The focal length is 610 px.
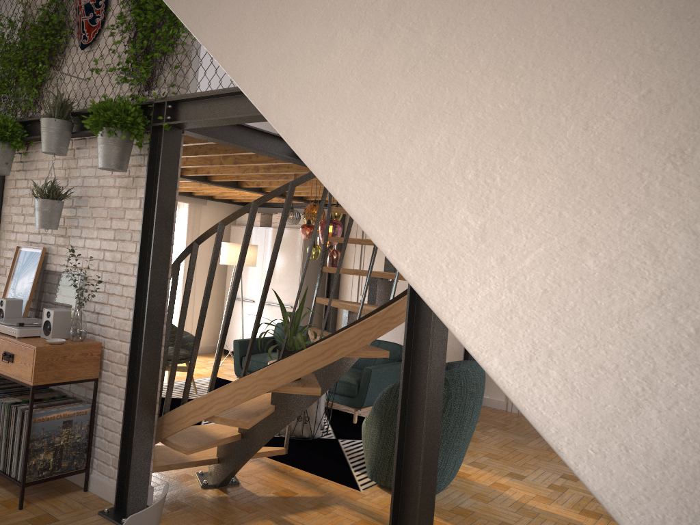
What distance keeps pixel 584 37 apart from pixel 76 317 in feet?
13.2

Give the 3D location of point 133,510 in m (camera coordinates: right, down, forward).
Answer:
(-1.28, 1.62, 3.58)

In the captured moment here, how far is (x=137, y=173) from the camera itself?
154 inches

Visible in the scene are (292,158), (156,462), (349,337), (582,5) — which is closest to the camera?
(582,5)

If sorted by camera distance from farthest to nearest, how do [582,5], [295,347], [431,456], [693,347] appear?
1. [295,347]
2. [431,456]
3. [582,5]
4. [693,347]

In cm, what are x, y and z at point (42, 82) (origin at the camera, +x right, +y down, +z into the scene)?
(-242, -121, 476)

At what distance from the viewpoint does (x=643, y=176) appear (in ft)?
1.32

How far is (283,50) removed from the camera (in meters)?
0.61

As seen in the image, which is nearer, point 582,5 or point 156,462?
point 582,5

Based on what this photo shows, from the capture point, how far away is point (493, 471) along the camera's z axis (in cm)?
497

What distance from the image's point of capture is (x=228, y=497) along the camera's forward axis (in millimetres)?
4012

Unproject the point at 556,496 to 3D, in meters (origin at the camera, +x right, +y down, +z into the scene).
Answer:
(1.54, 1.94, 4.52)

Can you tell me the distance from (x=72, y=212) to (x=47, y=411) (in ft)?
4.59

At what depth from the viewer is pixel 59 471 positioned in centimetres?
378

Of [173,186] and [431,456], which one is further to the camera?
[173,186]

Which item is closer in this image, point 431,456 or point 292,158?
point 431,456

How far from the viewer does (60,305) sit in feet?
14.1

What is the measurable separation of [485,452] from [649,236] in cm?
552

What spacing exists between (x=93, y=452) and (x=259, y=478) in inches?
45.5

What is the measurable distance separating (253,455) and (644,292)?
13.1 feet

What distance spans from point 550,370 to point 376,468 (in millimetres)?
4248

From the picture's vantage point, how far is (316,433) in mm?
5451

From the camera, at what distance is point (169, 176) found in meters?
3.68
